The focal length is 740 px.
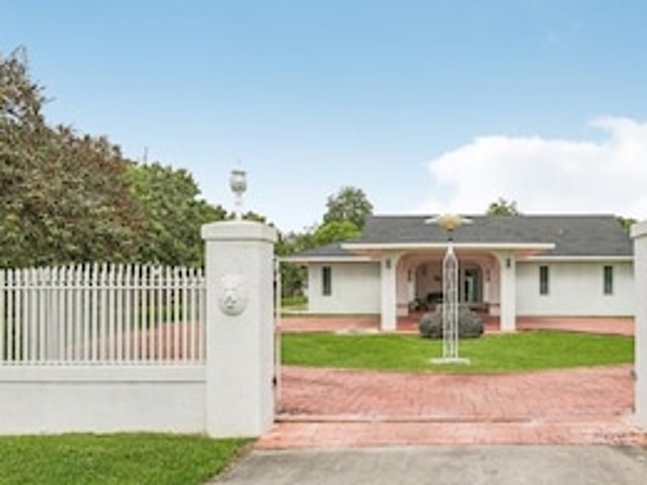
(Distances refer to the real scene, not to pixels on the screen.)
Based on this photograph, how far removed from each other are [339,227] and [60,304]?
48269mm

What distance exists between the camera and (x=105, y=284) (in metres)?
9.84

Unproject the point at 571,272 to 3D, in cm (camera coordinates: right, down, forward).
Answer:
(999, 120, 2874)

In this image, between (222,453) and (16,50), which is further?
(16,50)

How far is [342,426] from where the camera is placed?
9.62 meters

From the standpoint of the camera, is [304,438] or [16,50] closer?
[304,438]

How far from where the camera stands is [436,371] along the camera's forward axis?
15.1m

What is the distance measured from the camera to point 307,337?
22.6 meters

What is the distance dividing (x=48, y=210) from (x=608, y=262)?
65.6 ft

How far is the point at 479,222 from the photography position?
101 ft

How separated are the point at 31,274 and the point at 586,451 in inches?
282

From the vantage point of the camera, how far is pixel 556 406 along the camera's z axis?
34.9 ft

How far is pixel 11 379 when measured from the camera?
392 inches

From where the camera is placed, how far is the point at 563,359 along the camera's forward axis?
1660 centimetres

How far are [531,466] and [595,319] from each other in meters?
22.1

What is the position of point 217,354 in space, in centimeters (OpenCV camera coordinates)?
(-122, 139, 930)

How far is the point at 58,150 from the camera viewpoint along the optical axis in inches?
846

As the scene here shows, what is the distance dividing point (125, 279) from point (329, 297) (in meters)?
21.8

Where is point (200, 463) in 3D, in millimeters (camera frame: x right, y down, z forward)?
(-1247, 2347, 7972)

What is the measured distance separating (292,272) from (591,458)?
37213mm
